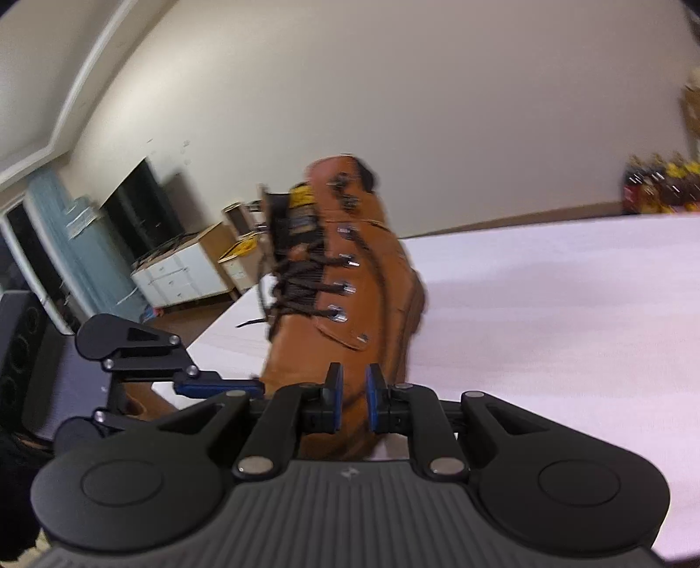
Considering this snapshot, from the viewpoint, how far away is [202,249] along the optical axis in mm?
2241

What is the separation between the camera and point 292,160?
188.7 cm

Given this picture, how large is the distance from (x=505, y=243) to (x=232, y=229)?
7.771 feet

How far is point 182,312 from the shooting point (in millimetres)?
2992

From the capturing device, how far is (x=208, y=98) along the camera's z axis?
5.692 ft

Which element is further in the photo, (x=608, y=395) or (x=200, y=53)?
(x=200, y=53)

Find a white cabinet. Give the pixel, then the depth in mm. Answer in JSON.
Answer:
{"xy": [184, 271], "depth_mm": 2464}

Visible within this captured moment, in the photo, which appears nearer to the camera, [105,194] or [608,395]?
[608,395]

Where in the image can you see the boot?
(350, 271)

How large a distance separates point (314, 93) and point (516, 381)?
180.6cm

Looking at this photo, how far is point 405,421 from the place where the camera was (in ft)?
0.292

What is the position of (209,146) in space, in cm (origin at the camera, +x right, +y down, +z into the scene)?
(-104.6, -109.6, 199.6)

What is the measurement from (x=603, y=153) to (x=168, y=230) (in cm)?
315.6

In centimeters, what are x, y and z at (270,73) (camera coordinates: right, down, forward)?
(-49.0, -131.6, 152.4)

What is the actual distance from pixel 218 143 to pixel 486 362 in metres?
2.303

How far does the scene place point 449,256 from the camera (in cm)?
45.4

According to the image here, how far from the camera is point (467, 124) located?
1372mm

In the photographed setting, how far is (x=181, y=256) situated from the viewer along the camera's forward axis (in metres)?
2.359

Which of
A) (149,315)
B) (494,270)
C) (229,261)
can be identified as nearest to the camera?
(494,270)
